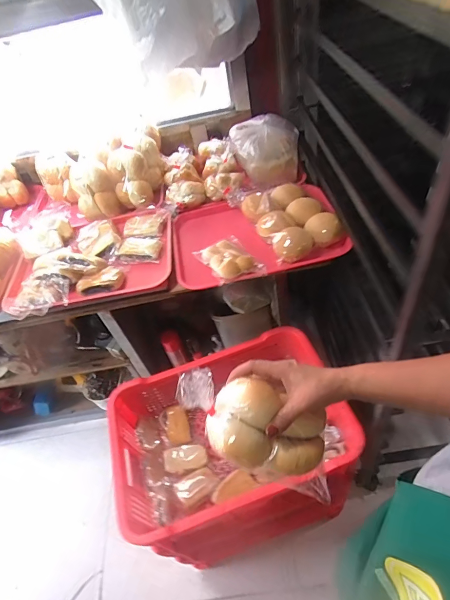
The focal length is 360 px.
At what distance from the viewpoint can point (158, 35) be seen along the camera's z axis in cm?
67.7

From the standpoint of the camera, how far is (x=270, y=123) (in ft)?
3.220

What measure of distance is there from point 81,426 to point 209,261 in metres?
1.007

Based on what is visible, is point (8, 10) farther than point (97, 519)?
No

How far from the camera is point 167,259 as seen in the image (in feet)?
2.850

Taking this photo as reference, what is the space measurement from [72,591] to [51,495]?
35.6cm

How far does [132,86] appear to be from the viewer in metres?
0.934

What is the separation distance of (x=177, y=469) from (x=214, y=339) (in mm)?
444

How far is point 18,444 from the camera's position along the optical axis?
4.667 feet

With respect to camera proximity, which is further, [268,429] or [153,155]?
[153,155]

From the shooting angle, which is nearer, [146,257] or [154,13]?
[154,13]

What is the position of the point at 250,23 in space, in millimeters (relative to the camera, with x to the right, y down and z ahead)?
(59, -626, 831)

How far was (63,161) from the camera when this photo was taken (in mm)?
1036

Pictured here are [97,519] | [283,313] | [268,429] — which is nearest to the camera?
[268,429]

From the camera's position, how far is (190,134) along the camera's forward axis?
110.5 centimetres

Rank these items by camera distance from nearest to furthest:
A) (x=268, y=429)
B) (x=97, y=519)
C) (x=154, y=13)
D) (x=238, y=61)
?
1. (x=268, y=429)
2. (x=154, y=13)
3. (x=238, y=61)
4. (x=97, y=519)

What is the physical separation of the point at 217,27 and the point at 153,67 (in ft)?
0.533

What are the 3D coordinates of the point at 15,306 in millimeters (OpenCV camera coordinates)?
(-471, 15, 814)

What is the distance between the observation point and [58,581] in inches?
43.08

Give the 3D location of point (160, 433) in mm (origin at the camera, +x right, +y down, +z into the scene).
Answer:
(-173, 357, 949)

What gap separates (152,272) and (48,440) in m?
1.029

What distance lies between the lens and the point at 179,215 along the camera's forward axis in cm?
96.2

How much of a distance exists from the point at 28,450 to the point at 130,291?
105.1cm
